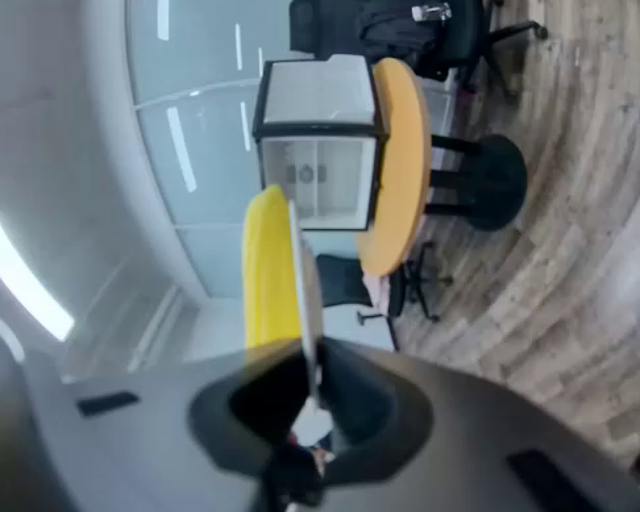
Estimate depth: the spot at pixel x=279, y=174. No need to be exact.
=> Approx. 0.9 m.
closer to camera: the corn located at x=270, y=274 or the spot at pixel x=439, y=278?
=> The corn located at x=270, y=274.
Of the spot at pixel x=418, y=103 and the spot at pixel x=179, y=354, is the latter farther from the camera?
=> Yep.
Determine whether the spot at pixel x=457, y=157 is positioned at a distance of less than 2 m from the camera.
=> Yep.
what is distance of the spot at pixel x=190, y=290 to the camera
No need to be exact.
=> Approx. 2.2 m.
